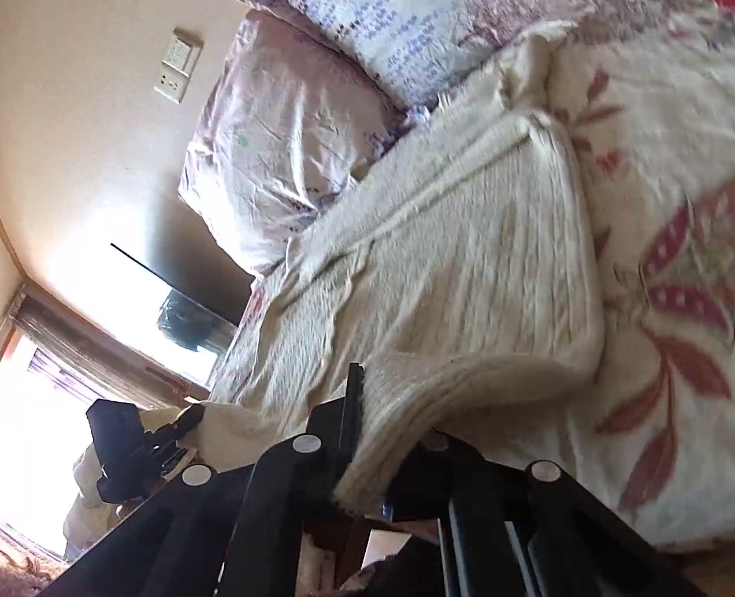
point <353, 343> camera range (millimeters) = 268
the wall socket depth (millimeters) = 550
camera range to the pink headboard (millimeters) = no pink headboard visible
point <665, 216> → point <414, 481> length (millimeters) = 141
